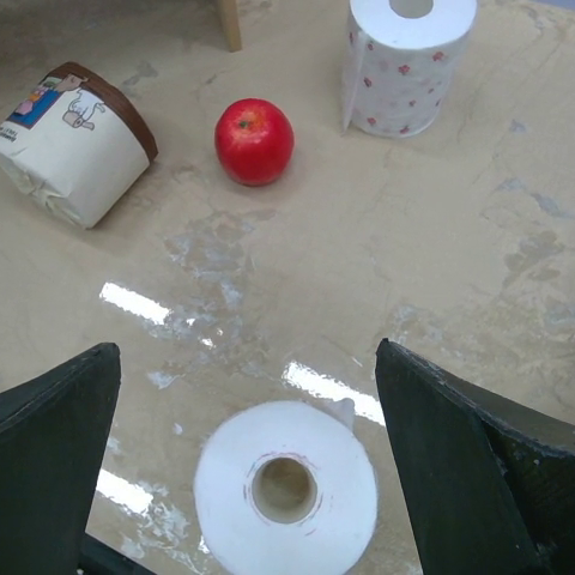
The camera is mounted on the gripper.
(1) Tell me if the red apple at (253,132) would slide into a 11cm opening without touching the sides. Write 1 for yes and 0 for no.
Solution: 1
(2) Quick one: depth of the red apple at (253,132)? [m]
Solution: 0.426m
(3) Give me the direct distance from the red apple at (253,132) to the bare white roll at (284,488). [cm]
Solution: 29.9cm
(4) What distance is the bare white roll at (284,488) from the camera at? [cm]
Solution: 29.1cm
